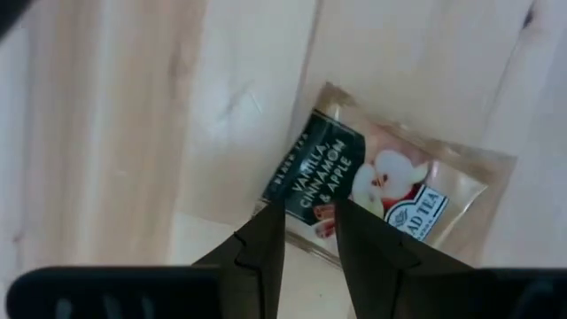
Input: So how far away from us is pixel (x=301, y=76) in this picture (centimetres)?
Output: 11.3cm
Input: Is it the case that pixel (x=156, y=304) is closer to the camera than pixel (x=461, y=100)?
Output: yes
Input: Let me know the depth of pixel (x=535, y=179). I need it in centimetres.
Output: 11.0cm
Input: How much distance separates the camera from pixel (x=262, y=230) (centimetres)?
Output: 7.7cm
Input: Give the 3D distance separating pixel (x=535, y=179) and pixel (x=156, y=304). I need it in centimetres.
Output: 13.5cm
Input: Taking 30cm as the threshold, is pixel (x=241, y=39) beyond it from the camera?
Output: no
